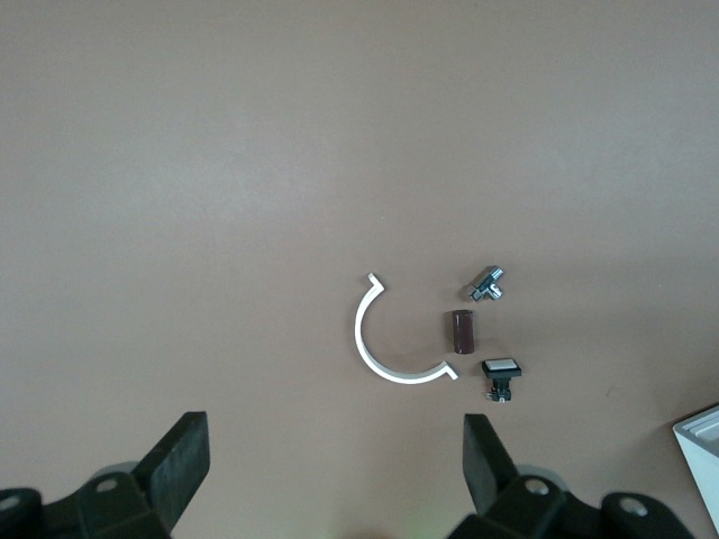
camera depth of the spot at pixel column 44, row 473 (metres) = 0.69
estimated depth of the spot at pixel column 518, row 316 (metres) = 0.65
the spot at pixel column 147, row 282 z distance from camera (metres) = 0.65
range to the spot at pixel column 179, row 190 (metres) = 0.63
